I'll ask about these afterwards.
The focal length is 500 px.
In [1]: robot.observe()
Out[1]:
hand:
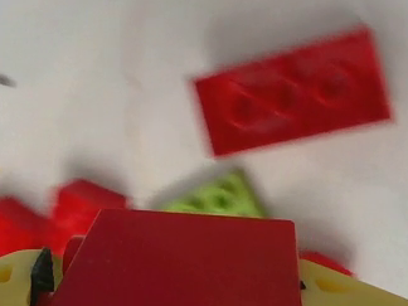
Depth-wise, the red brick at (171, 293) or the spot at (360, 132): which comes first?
Closer: the red brick at (171, 293)
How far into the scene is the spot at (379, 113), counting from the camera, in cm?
It's about 16.1 centimeters away.
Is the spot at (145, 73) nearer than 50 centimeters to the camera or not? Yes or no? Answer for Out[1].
Yes
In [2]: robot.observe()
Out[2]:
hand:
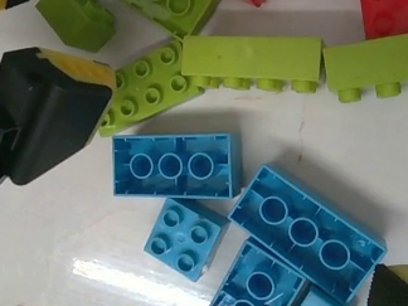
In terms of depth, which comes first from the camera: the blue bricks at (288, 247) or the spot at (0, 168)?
The nearer one is the spot at (0, 168).
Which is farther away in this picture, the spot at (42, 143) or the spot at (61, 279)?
It would be the spot at (61, 279).
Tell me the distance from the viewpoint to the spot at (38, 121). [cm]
Its depth is about 18.6 centimeters.
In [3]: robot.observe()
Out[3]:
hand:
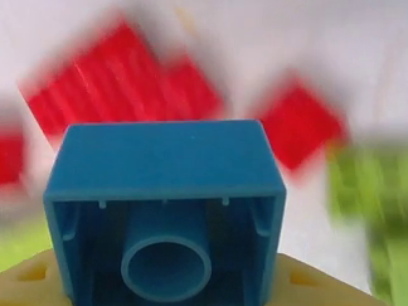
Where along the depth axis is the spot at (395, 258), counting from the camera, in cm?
It's about 19.2 centimeters away.
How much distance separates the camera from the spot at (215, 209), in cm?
7.8 centimeters or so.
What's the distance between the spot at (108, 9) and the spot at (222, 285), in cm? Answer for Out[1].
Roughly 16.5 centimeters.
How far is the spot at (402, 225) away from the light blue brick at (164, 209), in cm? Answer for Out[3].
About 16.2 centimeters.
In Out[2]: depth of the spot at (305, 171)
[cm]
Estimated at 25.2 centimeters.
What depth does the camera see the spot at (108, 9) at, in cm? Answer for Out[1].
Close to 21.1 centimeters.
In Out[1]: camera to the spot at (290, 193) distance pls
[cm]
Close to 20.0 centimeters.
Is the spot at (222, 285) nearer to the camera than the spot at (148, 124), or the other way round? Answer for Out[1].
The closer one is the spot at (222, 285).
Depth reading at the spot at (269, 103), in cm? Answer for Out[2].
Roughly 25.5 centimeters.
